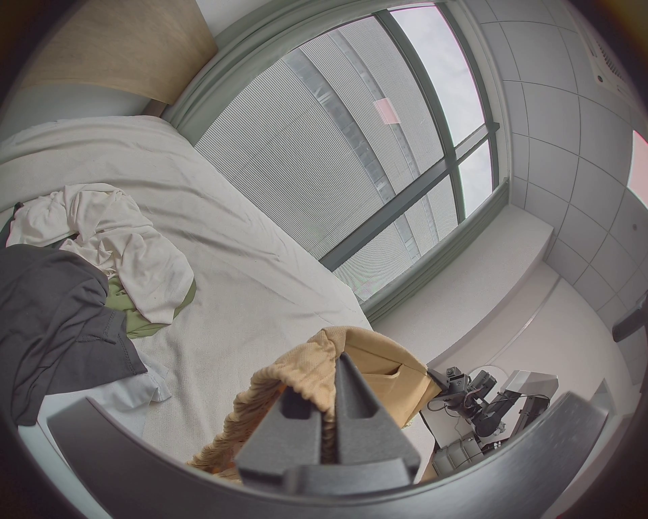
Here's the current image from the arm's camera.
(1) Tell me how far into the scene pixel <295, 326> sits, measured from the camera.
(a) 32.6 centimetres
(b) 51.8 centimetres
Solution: b
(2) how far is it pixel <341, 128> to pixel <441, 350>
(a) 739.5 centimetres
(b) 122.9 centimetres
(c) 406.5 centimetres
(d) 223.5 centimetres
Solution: d
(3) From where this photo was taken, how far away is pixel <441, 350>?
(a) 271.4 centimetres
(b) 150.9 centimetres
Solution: b
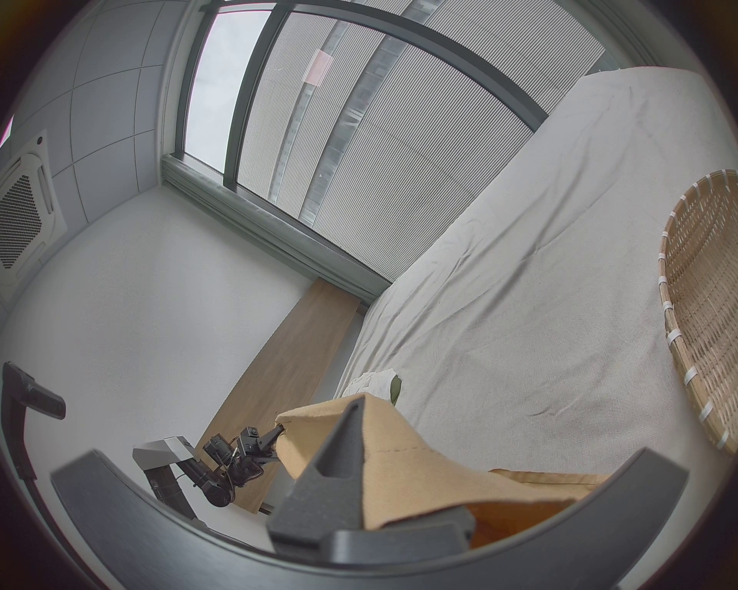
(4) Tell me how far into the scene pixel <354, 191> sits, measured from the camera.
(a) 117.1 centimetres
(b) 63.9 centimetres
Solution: a
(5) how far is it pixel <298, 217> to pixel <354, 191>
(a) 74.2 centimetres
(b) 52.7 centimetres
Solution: b
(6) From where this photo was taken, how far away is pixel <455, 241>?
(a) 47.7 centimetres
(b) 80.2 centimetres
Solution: b
